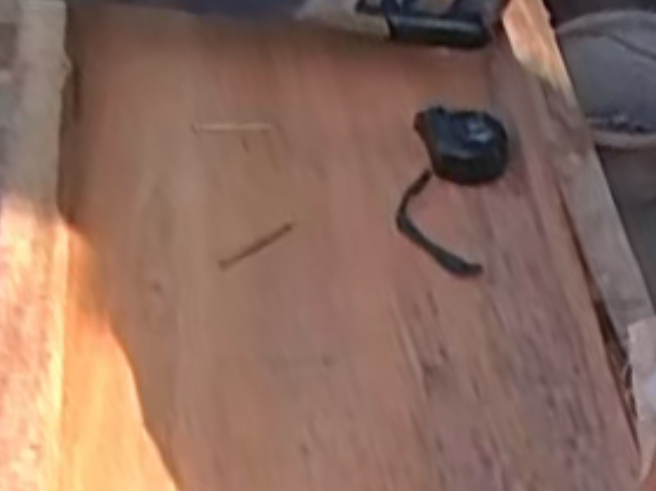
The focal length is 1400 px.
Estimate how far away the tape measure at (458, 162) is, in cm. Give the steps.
Edges: (483, 109), (450, 273)
Real size ≈ 12.4 cm
Size in pixels = sqrt((483 - 450)^2 + (273 - 109)^2) = 167 px
Distance from the camera = focal length * real size / size in pixels = 1400 * 12.4 / 167 = 104.0 cm
